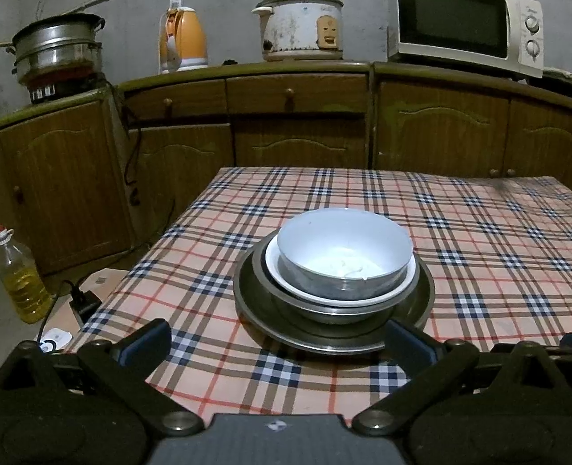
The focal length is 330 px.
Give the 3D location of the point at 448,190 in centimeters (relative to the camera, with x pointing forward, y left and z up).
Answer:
(61.5, -32.9, 8.7)

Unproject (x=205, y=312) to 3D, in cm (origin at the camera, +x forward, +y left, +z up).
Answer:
(33.4, 8.4, -8.3)

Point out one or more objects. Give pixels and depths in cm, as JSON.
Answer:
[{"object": "white bowl", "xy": [343, 248], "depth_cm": 35.4}, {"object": "steamer pot", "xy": [58, 46], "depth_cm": 74.6}, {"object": "oil bottle", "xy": [19, 276], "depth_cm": 84.2}, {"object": "wide metal plate", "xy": [263, 312], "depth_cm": 30.1}, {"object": "metal bowl", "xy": [334, 313], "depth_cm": 26.4}, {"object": "white plate", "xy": [407, 283], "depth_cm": 28.9}]

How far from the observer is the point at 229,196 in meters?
0.60

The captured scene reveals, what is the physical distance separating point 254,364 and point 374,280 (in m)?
0.13

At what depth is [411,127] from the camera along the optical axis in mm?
791

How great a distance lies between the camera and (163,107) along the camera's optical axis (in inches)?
35.23

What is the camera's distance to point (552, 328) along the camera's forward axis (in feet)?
0.90

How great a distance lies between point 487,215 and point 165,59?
3.314ft

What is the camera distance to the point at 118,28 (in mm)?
1241

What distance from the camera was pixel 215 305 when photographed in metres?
0.34

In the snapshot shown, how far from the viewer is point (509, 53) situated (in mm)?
675

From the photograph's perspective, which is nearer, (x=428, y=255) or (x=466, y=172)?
(x=428, y=255)

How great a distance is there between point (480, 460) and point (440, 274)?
375 millimetres

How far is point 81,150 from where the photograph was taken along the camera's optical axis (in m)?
0.89

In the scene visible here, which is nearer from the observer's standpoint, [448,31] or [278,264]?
[278,264]

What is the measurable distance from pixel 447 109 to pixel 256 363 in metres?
0.78
